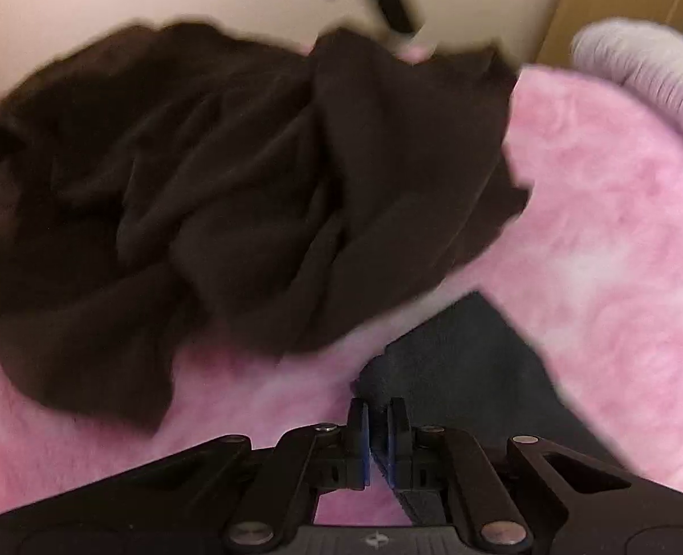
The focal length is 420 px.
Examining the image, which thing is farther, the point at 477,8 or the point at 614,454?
the point at 477,8

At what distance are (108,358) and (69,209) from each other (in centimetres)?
10.6

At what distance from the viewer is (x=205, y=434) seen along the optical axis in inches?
5.93

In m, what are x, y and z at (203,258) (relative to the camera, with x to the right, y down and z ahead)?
(-0.057, -0.009, 0.170)

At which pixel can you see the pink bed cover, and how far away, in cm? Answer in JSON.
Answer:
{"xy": [667, 280], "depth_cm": 24.1}

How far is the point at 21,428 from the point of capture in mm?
136

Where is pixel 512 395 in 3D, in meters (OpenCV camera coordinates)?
(0.067, 0.046, 0.154)

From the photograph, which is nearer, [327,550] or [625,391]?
[327,550]

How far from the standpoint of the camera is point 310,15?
2.909 ft

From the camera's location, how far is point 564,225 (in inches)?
10.12

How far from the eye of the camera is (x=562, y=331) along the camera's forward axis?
0.199 meters

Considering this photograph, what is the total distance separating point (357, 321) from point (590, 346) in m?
0.126

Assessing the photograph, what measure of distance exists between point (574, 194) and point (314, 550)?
31.1 cm

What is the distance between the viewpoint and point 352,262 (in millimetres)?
169

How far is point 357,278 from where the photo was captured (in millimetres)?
170

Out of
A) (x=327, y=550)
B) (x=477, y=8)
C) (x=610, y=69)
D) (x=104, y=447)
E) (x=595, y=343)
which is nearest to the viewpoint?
(x=327, y=550)

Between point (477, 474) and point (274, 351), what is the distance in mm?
110

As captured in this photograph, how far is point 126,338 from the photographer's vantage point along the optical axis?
158 millimetres
